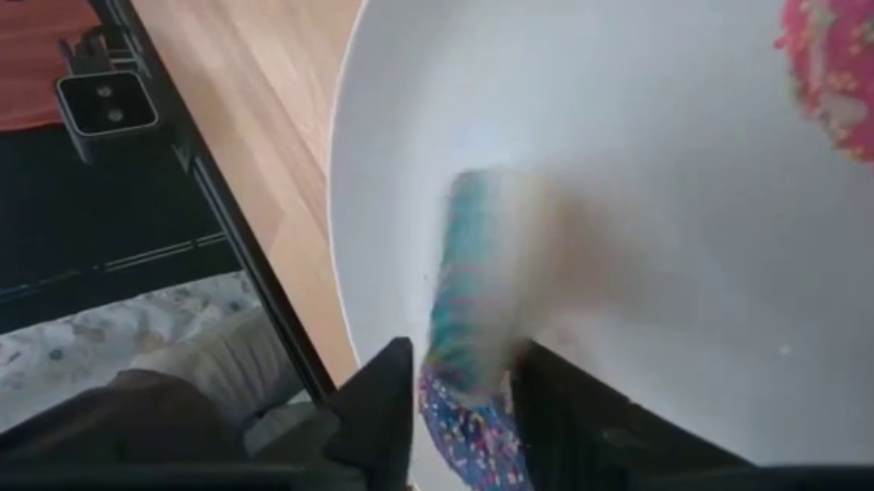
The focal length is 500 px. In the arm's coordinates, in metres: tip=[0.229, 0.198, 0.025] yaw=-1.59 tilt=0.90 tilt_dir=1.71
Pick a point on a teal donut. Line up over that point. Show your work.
Teal donut: at (470, 294)
Spot straight below the gripper: (541, 323)
Gap right in the picture ≈ 0.006 m, ignoring height (the point only appears left of the landing spot because of the viewpoint)
Gap up in the picture ≈ 0.022 m
Picture right, in the arm's axes = (cos(yaw), sin(yaw)) = (cos(-1.59), sin(-1.59)) = (-0.019, -1.000)
Picture up, in the arm's axes = (-sin(yaw), cos(yaw)) = (1.000, -0.019)
Move = gap right * picture right + gap up * picture up = 0.006 * (-0.019, -1.000) + 0.022 * (1.000, -0.019) = (0.022, -0.006) m
Target = tip + move = (0.229, 0.198) + (0.022, -0.006) = (0.251, 0.192) m
Length of the move = sqrt(0.022^2 + (-0.006)^2) = 0.023 m
Lined up already (within 0.02 m)? 0.023 >= 0.02, so no
